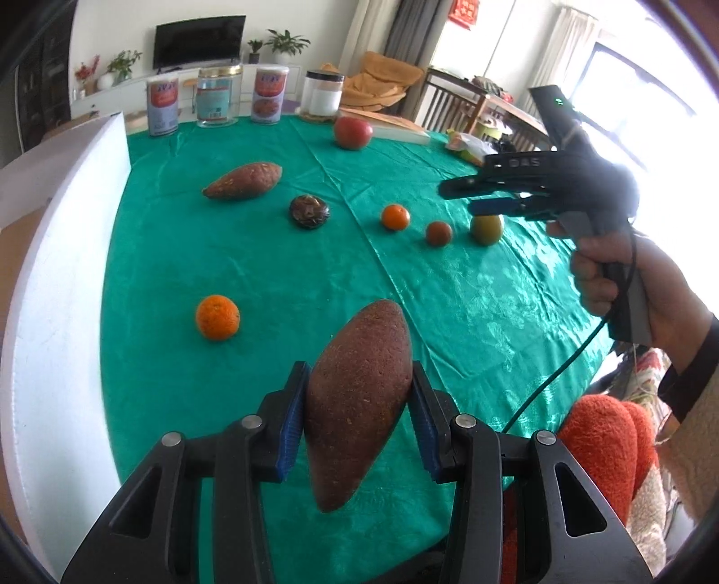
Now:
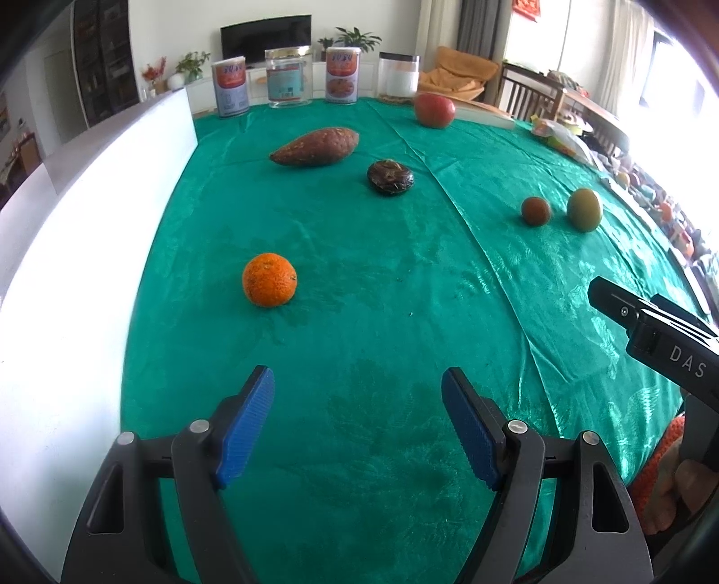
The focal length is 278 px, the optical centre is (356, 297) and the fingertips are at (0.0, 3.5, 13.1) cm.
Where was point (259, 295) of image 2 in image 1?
[213, 332]
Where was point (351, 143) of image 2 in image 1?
[275, 177]
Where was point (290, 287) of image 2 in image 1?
[236, 323]
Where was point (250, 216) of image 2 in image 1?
[190, 254]
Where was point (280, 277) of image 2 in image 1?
[228, 316]
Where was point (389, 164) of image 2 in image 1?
[308, 200]
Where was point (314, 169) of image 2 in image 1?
[242, 202]
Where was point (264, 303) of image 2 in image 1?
[218, 338]
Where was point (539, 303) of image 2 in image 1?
[438, 316]
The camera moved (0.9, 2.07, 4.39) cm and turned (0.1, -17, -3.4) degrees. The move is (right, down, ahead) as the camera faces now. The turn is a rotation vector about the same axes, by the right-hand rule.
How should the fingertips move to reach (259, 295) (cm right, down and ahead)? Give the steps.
In image 1: (213, 332)
Lens distortion: too large to triangulate
Estimated depth ≈ 14.8 cm
Right of the camera ≈ -5.4 cm
Down from the camera ≈ -0.1 cm
Offset = (right, down, depth) - fingertips = (-5.4, -0.1, 14.8) - (0.0, 3.5, 13.1) = (-5.4, -3.6, 1.7) cm
Is that point where the fingertips would close? no
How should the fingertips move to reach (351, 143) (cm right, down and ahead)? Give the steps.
In image 1: (275, 177)
Lens distortion: too large to triangulate
Estimated depth ≈ 25.5 cm
Right of the camera ≈ -0.5 cm
Down from the camera ≈ -15.9 cm
Offset = (right, down, depth) - fingertips = (-0.5, -15.9, 25.5) - (0.0, 3.5, 13.1) = (-0.5, -19.4, 12.4) cm
Is that point where the fingertips would close? no
